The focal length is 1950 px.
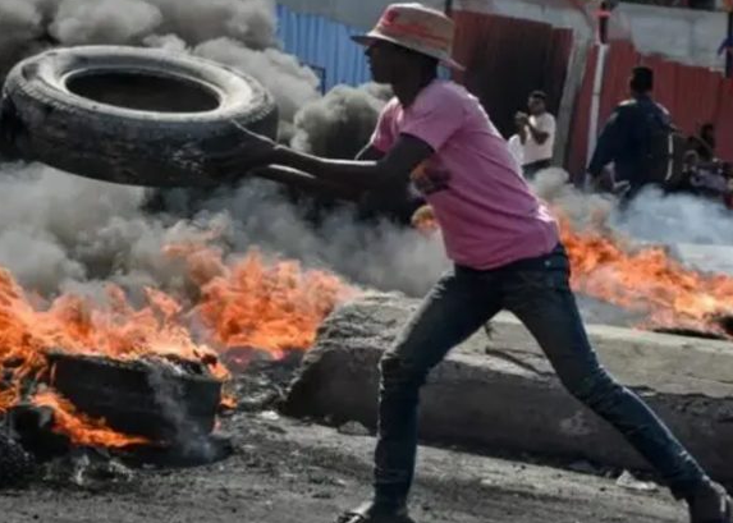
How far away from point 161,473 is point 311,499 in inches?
22.4

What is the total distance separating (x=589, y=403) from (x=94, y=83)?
3830mm

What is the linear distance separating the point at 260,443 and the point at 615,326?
2.46 metres

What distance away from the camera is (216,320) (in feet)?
32.7

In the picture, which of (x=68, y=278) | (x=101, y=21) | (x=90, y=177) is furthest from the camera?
(x=101, y=21)

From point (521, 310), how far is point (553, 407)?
79.3 inches

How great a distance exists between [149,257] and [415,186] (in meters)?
5.46

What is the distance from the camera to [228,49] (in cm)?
1559

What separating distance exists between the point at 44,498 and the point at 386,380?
1.18 meters

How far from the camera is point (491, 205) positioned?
6.03 meters

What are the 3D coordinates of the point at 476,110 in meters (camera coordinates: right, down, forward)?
(0.34, -0.47, 6.04)

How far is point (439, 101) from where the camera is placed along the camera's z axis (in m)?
5.96

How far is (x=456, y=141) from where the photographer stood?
602cm

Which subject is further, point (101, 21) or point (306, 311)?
point (101, 21)

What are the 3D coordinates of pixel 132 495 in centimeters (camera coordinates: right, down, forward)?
(-78, 78, 651)

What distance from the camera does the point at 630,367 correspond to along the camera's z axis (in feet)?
26.6

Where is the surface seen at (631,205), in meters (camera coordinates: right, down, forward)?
(2.20, -0.47, 16.25)

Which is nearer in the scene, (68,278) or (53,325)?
(53,325)

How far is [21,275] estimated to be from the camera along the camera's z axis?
414 inches

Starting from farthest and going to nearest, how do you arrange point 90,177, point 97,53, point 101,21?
point 101,21
point 97,53
point 90,177

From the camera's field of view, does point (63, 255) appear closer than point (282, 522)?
No

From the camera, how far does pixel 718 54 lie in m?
36.8

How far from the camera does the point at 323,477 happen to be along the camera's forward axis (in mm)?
7210
